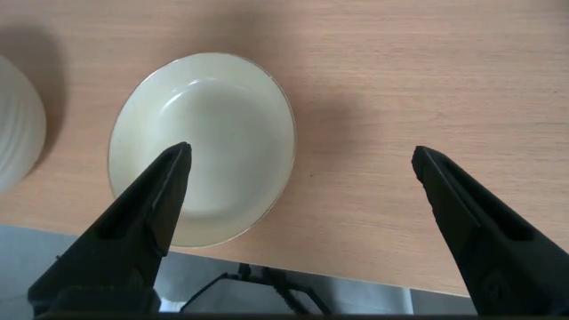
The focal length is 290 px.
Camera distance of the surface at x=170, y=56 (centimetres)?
27.5 cm.

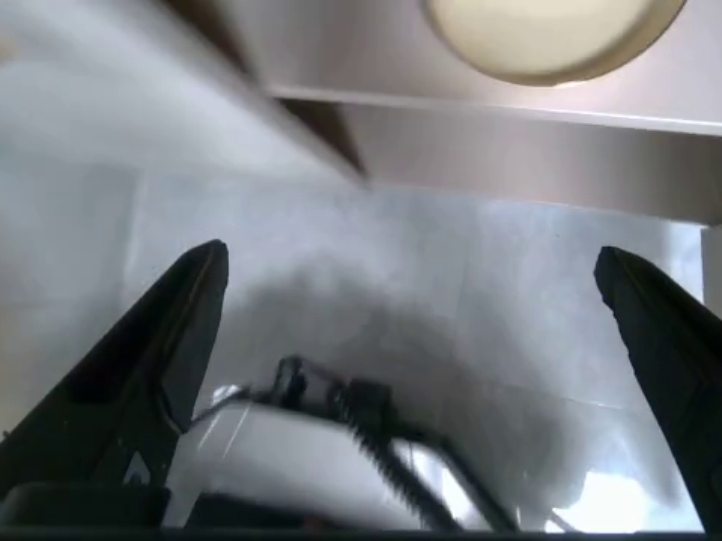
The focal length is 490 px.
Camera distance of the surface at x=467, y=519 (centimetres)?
48.8 cm.

